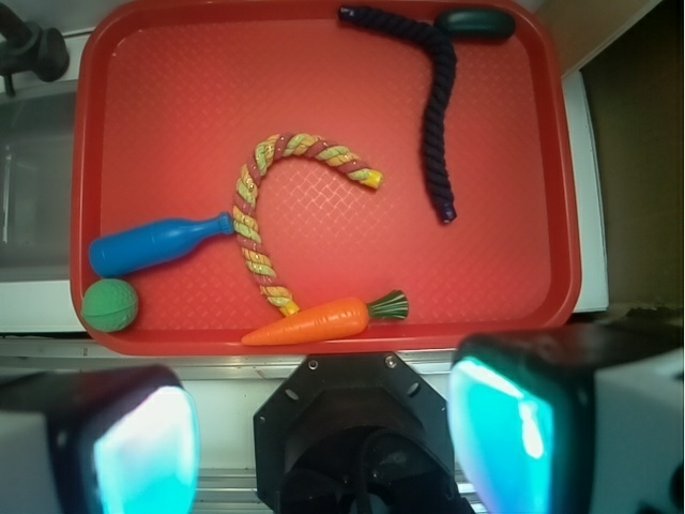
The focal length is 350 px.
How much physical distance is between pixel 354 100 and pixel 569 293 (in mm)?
239

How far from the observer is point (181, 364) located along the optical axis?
0.271 meters

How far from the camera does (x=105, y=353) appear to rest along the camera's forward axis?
28.1 cm

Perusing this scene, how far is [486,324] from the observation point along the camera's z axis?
28.3cm

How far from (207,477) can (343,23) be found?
402 mm

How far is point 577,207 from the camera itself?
0.298 m

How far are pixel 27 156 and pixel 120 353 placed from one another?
197 millimetres

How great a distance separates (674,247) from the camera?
9.58 inches

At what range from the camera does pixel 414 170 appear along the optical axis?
29.4 centimetres

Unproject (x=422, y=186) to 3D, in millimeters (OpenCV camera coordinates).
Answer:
(81, -63, 293)

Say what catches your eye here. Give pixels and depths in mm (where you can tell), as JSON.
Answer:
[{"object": "blue bottle", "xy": [155, 244], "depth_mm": 256}, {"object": "textured red tray", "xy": [483, 267], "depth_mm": 290}, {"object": "dimpled green ball", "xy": [110, 305], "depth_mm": 245}, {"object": "curved multicoloured braided rope", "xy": [246, 202]}, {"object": "smooth orange carrot", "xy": [310, 321], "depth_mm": 257}, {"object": "navy braided rope", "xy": [438, 118]}]

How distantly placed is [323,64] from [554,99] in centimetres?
20.2

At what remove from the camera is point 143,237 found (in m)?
0.256

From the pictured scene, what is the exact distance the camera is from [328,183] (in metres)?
0.291

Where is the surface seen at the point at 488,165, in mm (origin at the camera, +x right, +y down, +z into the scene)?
(139, -82, 296)
